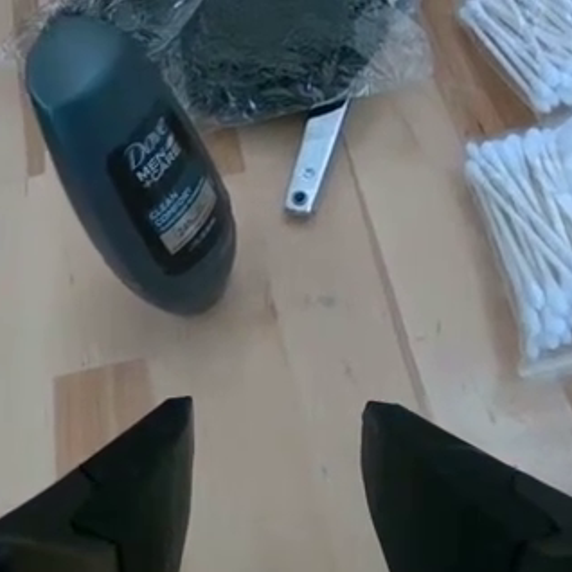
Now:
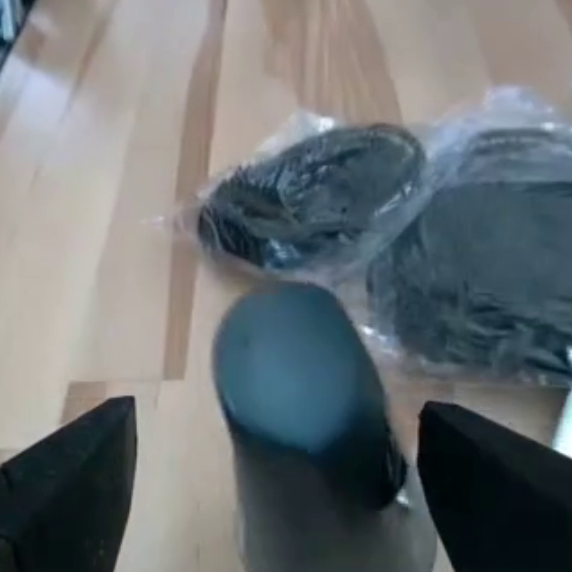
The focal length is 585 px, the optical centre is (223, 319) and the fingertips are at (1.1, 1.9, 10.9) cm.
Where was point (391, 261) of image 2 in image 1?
[181, 50]
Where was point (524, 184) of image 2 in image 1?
out of view
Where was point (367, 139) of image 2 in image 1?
out of view
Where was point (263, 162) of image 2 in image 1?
out of view
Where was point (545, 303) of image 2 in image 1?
[282, 54]
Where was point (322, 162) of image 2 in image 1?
out of view
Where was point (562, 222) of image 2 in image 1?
out of view
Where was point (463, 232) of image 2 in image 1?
[228, 17]
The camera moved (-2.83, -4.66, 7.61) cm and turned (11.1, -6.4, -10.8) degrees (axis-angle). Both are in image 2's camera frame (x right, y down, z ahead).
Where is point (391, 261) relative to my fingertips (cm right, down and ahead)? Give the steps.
Same point in image 1: (181, 50)
Lens distortion: small
With the camera's turn undone = (181, 50) rotated by (-11.1, 6.4, 10.8) degrees = (285, 180)
Disparity in x = 285 - 391 = -106 px
Pixels from centre = 285 - 223 = 62 px
Depth = (focal length · move right - pixels from centre · move ahead) / disparity = (585 · (-2.83) - 62 · 7.61) / (-106) = (-1655.55 - 471.82) / (-106) = -2127.37 / (-106) = 20.1 cm
Right of the camera = (x - centre x) · depth / focal length = (391 - 223) · 20.1 / 585 = 5.8 cm
Down from the camera = (y - centre y) · depth / focal length = (261 - 319) · 20.1 / 585 = -2.0 cm
From the fingertips = (right, down, depth) - fingertips = (5.8, -2.0, 20.1) - (1.1, 1.9, 10.9) = (4.7, -3.9, 9.2) cm
Between the fingers? no
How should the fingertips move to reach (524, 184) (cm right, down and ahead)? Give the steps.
Same point in image 1: out of view, so can't triangulate
Depth ≈ 20.3 cm
Right of the camera = (x - centre x) · depth / focal length = (524 - 223) · 20.3 / 585 = 10.4 cm
Down from the camera = (y - centre y) · depth / focal length = (184 - 319) · 20.3 / 585 = -4.7 cm
From the fingertips = (right, down, depth) - fingertips = (10.4, -4.7, 20.3) - (1.1, 1.9, 10.9) = (9.3, -6.6, 9.4) cm
Between the fingers? no
